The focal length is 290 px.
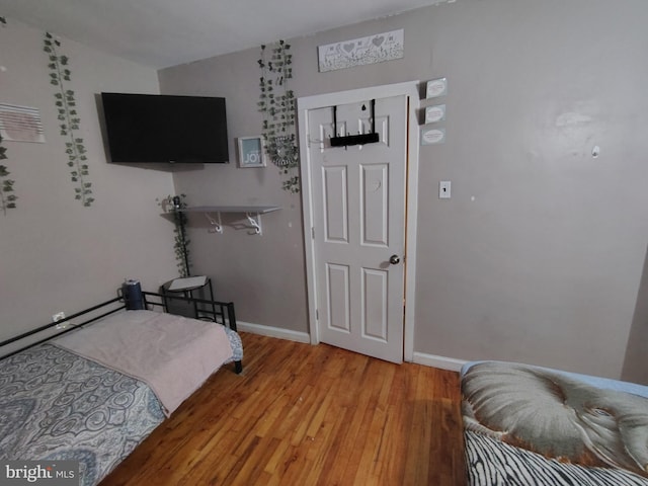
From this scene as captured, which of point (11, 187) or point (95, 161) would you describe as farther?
point (95, 161)

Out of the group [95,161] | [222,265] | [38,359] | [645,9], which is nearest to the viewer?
[645,9]

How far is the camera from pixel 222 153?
2.47 m

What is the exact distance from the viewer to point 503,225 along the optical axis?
1909mm

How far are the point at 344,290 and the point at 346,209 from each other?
2.30 feet

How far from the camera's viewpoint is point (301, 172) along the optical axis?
2.37 metres

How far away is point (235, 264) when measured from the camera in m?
2.84

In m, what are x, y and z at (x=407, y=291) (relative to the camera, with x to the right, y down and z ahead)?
(0.65, 0.38, 2.25)

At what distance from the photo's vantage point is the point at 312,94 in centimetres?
222

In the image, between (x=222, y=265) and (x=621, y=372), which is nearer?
(x=621, y=372)

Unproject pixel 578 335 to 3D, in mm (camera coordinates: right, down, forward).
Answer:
(1667, 606, 1878)

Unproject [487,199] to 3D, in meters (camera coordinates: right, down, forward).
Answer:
(1.09, -0.29, 1.92)

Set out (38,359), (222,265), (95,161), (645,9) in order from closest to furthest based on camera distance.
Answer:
(645,9)
(38,359)
(95,161)
(222,265)

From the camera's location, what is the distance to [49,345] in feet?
6.27

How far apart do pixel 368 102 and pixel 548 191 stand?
1.31 metres

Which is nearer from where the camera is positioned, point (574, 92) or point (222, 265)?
point (574, 92)

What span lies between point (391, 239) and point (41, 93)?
264 centimetres

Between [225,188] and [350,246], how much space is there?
1.31 meters

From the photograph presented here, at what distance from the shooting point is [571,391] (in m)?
1.21

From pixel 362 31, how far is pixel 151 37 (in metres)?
1.54

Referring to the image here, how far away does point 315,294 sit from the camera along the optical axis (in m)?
2.57

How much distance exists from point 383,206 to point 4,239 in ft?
8.21

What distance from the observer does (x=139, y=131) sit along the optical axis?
2311 millimetres
